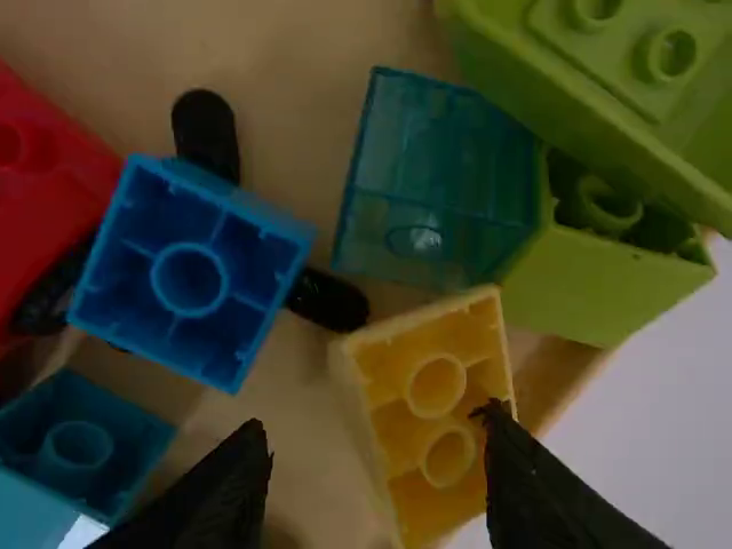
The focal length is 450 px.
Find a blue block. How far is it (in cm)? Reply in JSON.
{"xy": [189, 281], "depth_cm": 8.3}
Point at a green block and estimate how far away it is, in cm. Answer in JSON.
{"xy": [594, 275], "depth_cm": 7.8}
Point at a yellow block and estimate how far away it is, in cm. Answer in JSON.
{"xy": [436, 420], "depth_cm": 8.9}
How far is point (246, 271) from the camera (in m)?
0.082
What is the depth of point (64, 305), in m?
0.081
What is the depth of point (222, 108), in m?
0.091
